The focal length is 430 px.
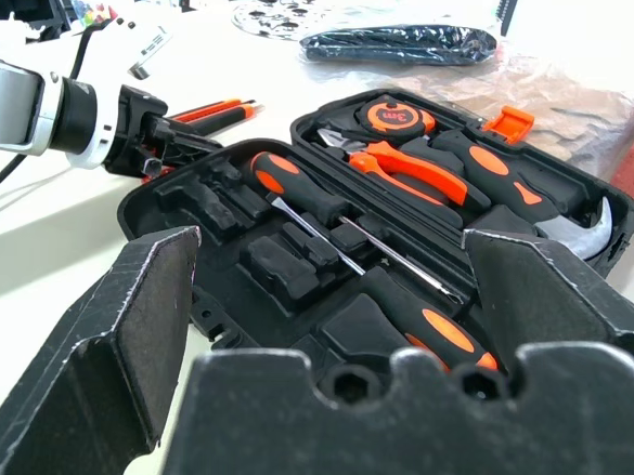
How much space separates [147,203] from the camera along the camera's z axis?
30.7 cm

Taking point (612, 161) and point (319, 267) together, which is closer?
point (319, 267)

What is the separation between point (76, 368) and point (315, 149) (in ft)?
1.014

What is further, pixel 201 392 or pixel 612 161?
pixel 612 161

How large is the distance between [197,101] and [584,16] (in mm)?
686

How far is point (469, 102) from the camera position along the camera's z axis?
0.439m

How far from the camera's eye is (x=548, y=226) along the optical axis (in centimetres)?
30.2

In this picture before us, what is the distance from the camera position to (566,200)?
0.321 m

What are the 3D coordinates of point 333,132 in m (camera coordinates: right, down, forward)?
(0.015, -0.095, 0.387)

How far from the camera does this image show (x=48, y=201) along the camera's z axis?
13.61 inches

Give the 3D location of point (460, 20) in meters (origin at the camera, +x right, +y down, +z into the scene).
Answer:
(0.172, -0.262, 0.516)

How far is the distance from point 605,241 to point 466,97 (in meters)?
0.214

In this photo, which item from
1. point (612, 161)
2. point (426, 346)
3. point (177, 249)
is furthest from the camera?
point (612, 161)

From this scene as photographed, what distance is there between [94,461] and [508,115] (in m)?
0.428

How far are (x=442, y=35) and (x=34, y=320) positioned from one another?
0.489 meters

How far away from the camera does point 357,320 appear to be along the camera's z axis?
239 millimetres

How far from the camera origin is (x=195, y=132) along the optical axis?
1.121 feet

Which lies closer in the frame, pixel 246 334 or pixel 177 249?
pixel 177 249

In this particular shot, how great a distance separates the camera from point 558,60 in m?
0.528

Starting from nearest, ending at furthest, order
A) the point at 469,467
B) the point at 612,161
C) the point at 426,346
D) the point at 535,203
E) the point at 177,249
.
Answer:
the point at 469,467 < the point at 177,249 < the point at 426,346 < the point at 535,203 < the point at 612,161

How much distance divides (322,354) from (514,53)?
1.605 ft

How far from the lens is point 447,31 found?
0.494m

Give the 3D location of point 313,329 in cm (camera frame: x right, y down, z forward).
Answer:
(-0.2, 5.0, 24.0)
